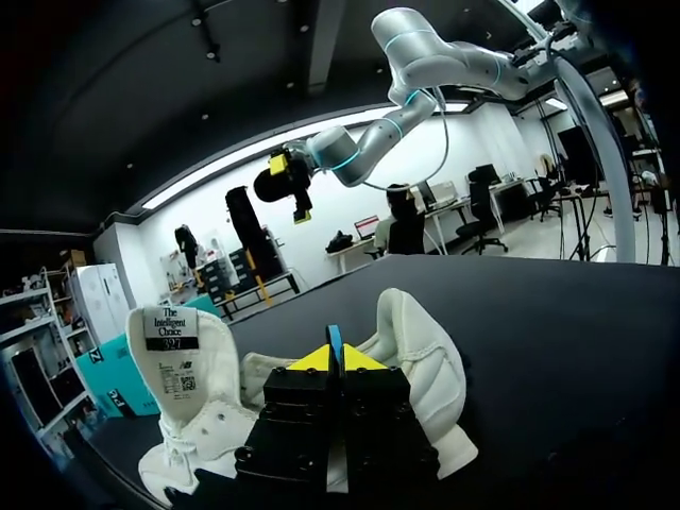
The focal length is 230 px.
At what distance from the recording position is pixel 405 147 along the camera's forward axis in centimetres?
335.7

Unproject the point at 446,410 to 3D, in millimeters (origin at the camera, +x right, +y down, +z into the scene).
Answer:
(53, 74, 83)

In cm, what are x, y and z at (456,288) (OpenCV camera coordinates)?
(21.1, 5.0, 36.0)

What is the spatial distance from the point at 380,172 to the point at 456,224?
1550mm

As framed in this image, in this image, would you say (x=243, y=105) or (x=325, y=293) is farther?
(x=243, y=105)

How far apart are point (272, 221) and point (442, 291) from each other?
9.723ft

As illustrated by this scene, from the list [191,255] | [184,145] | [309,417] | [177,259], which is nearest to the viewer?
[309,417]

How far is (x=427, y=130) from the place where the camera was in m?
3.427

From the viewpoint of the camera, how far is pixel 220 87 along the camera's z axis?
1.987 metres

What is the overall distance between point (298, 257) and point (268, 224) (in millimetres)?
636

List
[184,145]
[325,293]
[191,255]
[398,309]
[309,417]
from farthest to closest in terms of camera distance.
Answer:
[184,145] → [191,255] → [325,293] → [398,309] → [309,417]

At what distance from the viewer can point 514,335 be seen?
0.573 feet

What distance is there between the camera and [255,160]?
3.027 m

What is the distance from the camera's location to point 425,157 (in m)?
3.408

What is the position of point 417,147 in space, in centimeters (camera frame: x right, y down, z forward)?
(137.9, -198.1, 338.8)

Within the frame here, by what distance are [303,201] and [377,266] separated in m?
0.500

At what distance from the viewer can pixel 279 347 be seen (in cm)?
41.9

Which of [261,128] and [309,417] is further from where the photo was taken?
[261,128]

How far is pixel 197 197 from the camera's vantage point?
113.88 inches

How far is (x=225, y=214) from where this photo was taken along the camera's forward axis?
296.8 cm

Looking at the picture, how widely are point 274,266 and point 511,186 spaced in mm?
4365

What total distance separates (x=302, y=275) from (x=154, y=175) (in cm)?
283.6

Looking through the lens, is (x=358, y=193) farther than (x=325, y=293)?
Yes
